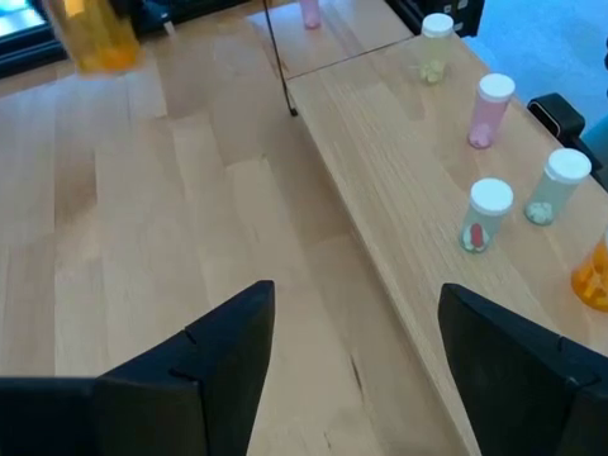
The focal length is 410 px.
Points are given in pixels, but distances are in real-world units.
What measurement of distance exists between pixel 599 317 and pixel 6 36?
2.696ft

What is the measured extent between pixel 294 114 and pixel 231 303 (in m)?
0.415

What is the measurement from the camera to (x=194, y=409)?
59 mm

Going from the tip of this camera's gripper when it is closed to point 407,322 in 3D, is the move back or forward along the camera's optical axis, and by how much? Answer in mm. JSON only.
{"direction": "forward", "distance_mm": 181}

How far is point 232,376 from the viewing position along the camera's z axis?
0.244ft

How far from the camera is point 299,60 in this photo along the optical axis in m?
0.534

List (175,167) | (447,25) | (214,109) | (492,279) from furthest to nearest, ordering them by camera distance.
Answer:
(214,109) → (175,167) → (447,25) → (492,279)

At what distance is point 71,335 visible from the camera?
0.372 meters

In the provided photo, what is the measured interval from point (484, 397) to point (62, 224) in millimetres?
466

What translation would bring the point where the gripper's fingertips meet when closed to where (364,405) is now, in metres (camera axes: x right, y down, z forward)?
(0.031, 0.114, 0.196)

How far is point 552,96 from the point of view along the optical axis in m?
0.363

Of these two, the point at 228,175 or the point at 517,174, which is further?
the point at 228,175

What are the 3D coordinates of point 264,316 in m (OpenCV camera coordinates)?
(-0.009, 0.020, 0.092)

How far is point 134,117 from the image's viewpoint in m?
0.518

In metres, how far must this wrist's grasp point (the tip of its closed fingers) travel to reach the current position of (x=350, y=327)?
0.239

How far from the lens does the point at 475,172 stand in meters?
0.347

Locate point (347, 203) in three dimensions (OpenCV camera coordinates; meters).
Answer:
(0.037, -0.021, 0.350)

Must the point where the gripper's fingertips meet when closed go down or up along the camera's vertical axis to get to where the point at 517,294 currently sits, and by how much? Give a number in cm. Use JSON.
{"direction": "down", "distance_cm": 2.8}

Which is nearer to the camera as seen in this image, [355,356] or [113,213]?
[355,356]

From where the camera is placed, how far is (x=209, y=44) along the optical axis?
1.904ft

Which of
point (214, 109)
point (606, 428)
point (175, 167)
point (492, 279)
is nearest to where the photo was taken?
point (606, 428)

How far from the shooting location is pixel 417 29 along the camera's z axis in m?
0.534

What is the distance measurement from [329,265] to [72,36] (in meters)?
0.249

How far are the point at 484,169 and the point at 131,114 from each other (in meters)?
0.421

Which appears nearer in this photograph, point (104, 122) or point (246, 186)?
point (246, 186)

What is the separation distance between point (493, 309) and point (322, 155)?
0.310 metres

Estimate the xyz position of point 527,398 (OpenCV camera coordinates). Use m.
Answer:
(0.037, 0.028, 0.066)
